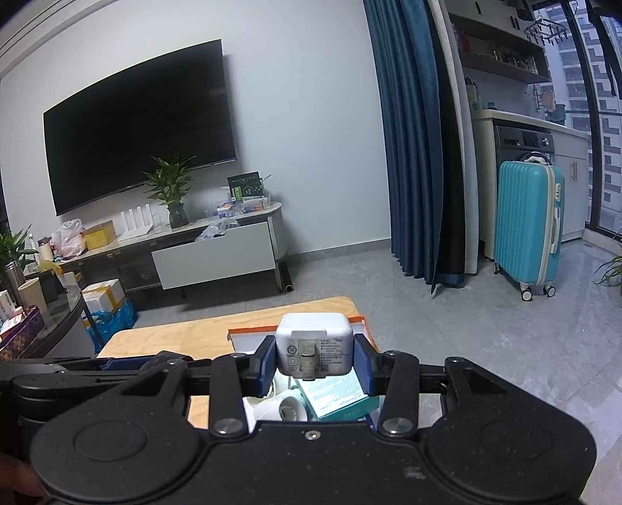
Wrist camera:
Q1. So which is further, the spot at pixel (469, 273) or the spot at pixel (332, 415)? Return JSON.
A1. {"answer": "spot at pixel (469, 273)"}

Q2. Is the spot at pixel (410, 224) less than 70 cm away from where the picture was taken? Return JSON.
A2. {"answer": false}

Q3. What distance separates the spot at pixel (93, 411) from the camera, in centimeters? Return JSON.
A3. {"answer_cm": 5}

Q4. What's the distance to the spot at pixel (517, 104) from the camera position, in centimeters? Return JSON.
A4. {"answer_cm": 162}

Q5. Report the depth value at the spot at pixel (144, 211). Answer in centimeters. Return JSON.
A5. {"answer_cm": 151}

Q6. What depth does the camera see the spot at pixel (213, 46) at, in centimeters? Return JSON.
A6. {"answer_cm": 121}

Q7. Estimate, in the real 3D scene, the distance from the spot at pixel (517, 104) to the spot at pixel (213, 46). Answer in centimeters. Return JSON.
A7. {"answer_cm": 228}

